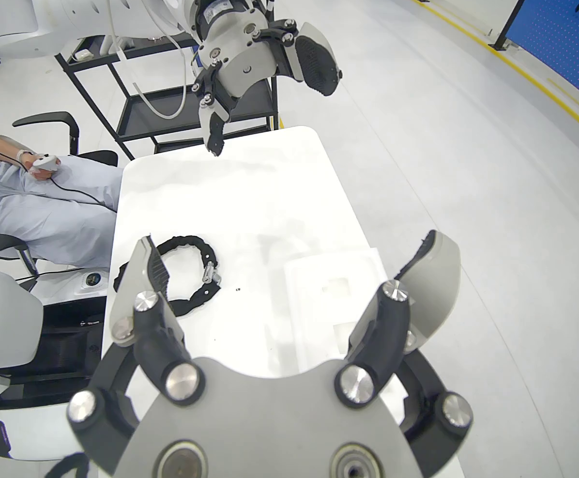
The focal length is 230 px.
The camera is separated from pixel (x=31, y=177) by 0.666 metres.
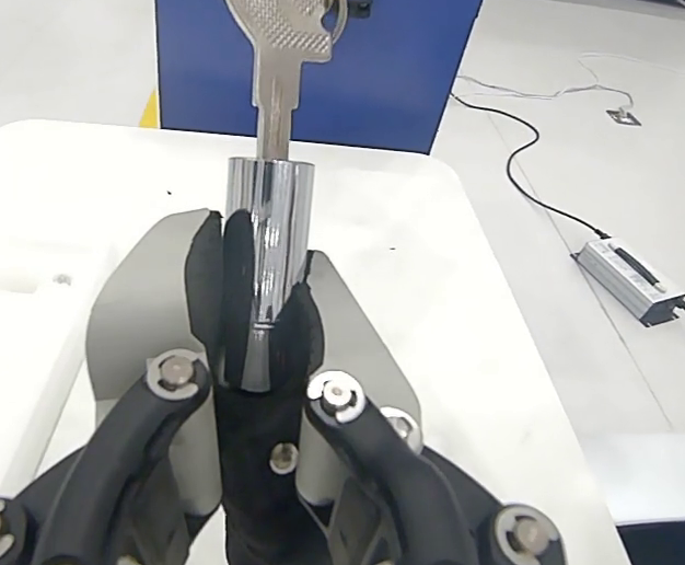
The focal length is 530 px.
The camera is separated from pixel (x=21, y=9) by 2.290 metres.
